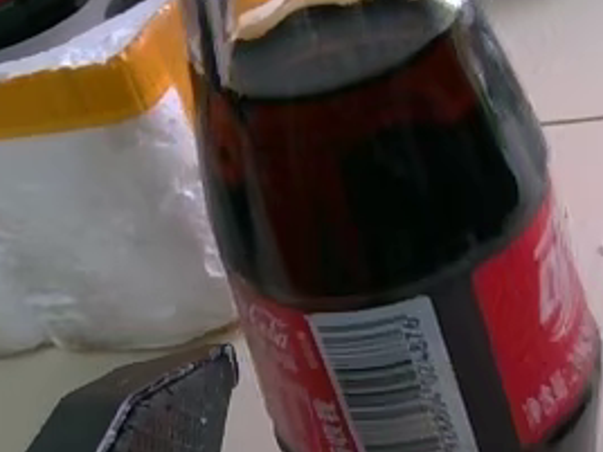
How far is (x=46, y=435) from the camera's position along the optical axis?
7.6cm

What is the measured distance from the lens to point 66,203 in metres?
0.25

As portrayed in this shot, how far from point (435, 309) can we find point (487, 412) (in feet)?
0.07

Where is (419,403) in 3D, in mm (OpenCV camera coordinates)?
(17, 25, 122)

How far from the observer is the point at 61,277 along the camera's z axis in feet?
0.89

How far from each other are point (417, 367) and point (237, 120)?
40 millimetres

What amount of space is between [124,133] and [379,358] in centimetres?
12.9

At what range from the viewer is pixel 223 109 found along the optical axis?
0.12 metres

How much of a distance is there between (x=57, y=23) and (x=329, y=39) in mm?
266

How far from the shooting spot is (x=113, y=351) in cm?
28.9

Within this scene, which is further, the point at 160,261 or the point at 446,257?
the point at 160,261

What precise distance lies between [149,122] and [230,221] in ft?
0.37

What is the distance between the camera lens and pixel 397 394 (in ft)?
0.40

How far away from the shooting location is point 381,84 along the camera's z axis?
0.11 metres

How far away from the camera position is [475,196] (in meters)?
0.11

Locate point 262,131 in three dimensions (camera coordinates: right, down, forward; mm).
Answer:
(-4, -11, 113)

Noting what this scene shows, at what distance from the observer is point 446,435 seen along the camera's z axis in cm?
12.5

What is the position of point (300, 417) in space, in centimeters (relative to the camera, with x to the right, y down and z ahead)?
(0.0, 2.8, 13.1)
